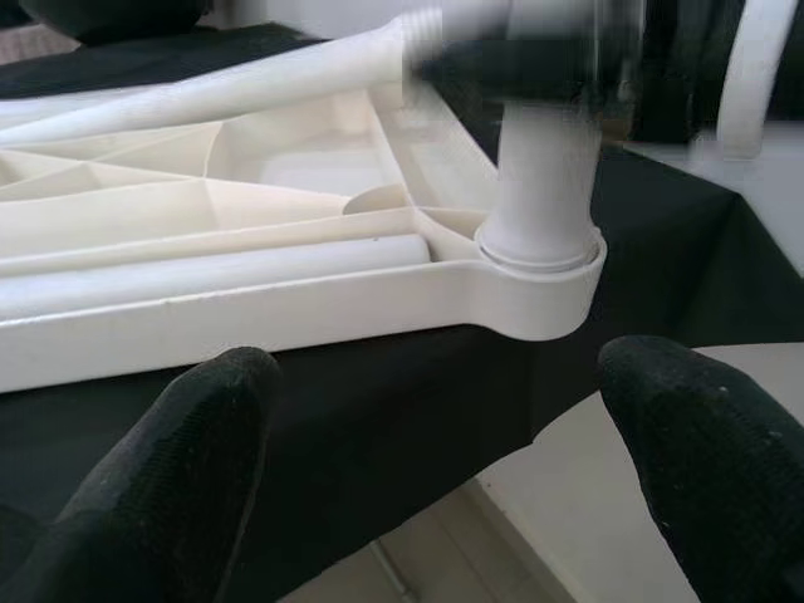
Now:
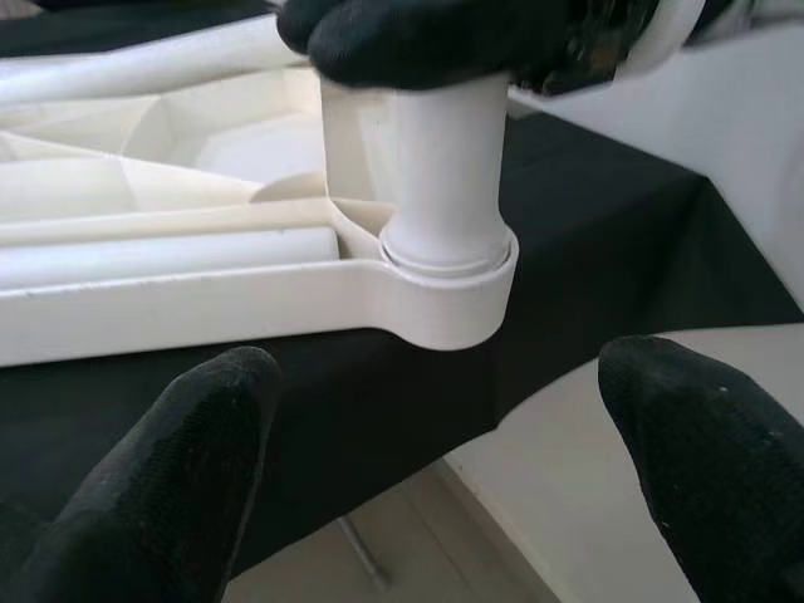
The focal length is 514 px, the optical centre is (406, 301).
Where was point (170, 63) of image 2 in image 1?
[229, 95]
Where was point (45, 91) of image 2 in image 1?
[114, 124]
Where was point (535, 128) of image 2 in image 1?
hidden
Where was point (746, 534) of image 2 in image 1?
on the gripper
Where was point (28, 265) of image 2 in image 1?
[127, 288]
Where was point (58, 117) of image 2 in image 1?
[129, 148]
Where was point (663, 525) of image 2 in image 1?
on the gripper
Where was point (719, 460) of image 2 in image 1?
on the gripper
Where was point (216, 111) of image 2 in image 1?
[275, 139]
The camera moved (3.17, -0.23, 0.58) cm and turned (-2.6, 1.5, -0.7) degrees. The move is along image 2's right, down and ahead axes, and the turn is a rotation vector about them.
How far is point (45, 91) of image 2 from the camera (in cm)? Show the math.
Same point in image 1: (114, 124)
Lens distortion: small
Without the rotation = (114, 124) rotated by (2.6, -1.5, 0.7) degrees = (93, 91)
Parallax in x = 93 − 45 = 48 px
Pixels from centre = 93 − 406 = -313 px
Depth = (focal length × move right − pixels from centre × move ahead) / parallax = (514 × 3.17 − (-313) × 0.58) / 48 = (1629.38 − (-181.54)) / 48 = 1810.92 / 48 = 37.7 cm
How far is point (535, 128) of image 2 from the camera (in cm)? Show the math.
Same point in image 1: hidden, so can't triangulate
Depth ≈ 41.0 cm
